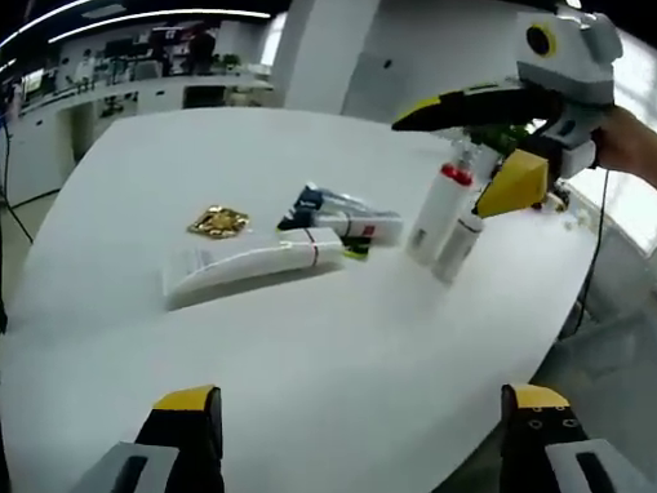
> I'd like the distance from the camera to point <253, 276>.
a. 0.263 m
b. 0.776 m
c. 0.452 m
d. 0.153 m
a.
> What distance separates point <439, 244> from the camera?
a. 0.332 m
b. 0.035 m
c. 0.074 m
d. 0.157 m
a.
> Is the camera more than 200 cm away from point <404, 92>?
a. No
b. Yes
b.
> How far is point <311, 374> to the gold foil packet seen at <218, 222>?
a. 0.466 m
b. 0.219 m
b.
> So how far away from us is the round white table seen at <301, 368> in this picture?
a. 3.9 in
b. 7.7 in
b.
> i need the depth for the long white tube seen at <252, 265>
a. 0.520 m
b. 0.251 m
b.
